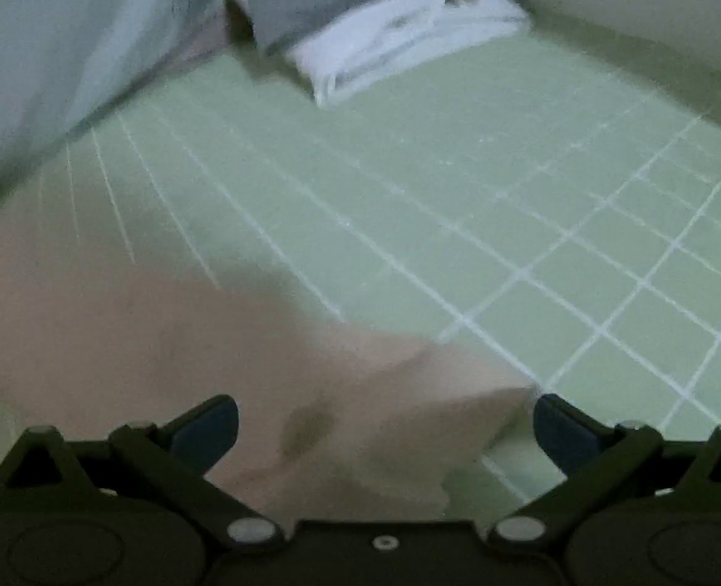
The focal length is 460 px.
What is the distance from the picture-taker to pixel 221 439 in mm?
117

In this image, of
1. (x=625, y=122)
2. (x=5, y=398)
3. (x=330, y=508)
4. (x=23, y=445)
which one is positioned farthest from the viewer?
(x=625, y=122)

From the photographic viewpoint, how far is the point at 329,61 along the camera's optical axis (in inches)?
14.27

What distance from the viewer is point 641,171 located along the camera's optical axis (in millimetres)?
250

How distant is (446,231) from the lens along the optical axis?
24.4 cm

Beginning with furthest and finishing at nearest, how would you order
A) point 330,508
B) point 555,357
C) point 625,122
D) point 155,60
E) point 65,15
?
1. point 155,60
2. point 65,15
3. point 625,122
4. point 555,357
5. point 330,508

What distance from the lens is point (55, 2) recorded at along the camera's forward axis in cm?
34.0

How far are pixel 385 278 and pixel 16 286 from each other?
0.306m

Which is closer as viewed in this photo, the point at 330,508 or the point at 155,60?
the point at 330,508

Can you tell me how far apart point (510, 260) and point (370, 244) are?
7.6cm

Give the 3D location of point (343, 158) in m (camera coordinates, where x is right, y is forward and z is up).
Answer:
(-0.013, 0.310, 0.093)

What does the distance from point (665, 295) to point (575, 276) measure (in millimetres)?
49

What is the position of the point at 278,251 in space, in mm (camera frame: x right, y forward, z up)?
(-47, 257, 23)

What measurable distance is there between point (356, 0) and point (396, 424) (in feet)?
1.202

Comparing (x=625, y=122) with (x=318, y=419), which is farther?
(x=625, y=122)

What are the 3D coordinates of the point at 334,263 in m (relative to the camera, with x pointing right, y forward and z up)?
(-0.014, 0.243, 0.016)

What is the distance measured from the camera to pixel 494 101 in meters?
0.331

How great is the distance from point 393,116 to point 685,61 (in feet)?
1.111

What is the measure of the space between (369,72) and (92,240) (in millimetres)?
277

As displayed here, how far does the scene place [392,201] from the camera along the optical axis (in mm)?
268

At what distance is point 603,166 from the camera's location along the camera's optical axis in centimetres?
26.0

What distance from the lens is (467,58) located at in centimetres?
39.7

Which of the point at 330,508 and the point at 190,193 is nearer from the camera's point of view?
the point at 330,508
